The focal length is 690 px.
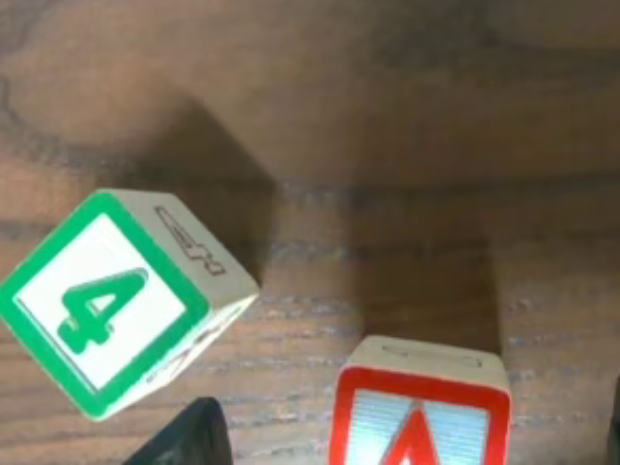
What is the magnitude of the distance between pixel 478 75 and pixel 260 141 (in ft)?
0.16

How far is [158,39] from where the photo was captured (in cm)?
15.7

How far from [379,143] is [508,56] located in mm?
33

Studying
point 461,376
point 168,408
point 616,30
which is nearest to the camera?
point 461,376

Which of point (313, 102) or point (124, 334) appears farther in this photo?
point (313, 102)

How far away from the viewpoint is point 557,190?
0.14 metres

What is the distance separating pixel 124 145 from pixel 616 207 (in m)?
0.11

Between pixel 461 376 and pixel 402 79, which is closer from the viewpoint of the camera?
pixel 461 376

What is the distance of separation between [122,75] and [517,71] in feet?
0.29

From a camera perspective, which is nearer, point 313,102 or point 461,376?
point 461,376

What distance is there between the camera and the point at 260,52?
0.15 metres

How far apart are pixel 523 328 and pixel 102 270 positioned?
83mm

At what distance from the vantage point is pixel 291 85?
0.15 metres

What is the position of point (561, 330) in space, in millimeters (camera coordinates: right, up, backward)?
(52, -20, -139)

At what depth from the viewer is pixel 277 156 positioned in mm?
151

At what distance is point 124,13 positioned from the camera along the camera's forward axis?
0.16 meters

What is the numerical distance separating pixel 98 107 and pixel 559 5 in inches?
4.08

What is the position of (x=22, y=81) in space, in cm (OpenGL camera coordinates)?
(-6.4, 3.4, -16.4)

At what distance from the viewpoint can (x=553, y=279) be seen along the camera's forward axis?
0.457ft

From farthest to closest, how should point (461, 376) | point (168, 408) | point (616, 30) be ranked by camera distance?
point (168, 408), point (616, 30), point (461, 376)

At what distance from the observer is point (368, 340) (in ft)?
0.46

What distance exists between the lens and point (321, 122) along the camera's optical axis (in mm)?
149

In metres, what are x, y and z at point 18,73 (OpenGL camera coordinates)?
(-0.065, 0.036, -0.164)
